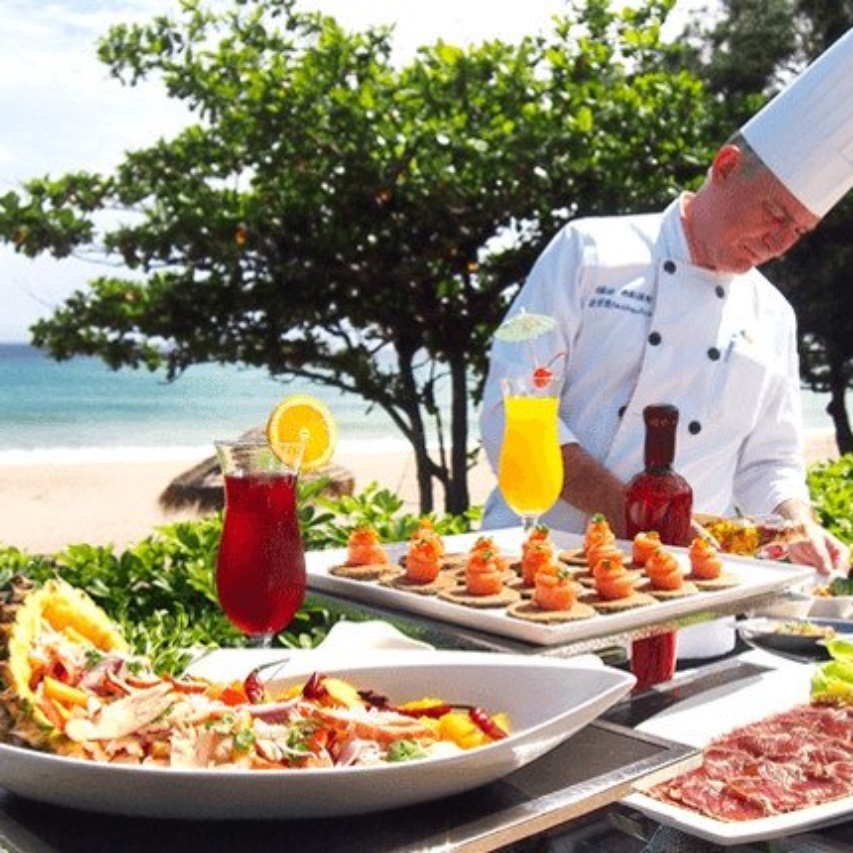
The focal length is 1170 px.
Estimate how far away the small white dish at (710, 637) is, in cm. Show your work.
Edges: (677, 648), (736, 634)
Real span ≈ 13.1 cm
Span in the image = √((736 - 677)² + (648 - 634)²) = 61 px
Depth = focal length · real span / span in the image = 1170 · 13.1 / 61 = 251.3 cm
